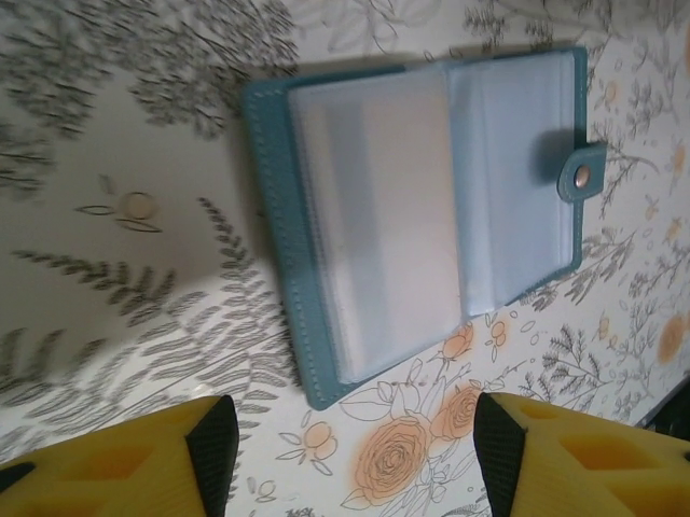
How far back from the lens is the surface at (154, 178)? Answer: about 4.3 inches
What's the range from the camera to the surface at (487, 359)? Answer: about 7.8 inches
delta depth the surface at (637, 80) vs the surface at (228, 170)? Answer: about 3.9 inches
